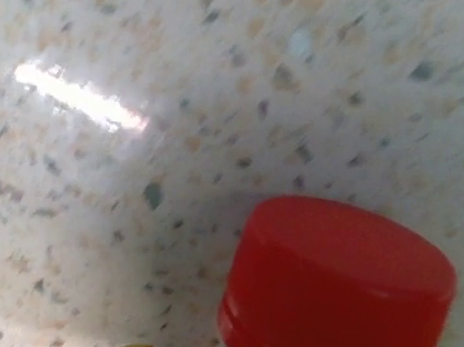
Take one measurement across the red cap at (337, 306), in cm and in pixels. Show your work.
Real span ~ 2.9 cm
Opposite edges: (231, 271), (437, 340)
Span in pixels = sqrt((437 - 231)**2 + (340 - 271)**2) = 217 px
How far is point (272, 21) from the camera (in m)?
0.076
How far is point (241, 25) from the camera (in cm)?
7.6
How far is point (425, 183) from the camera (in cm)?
8.3
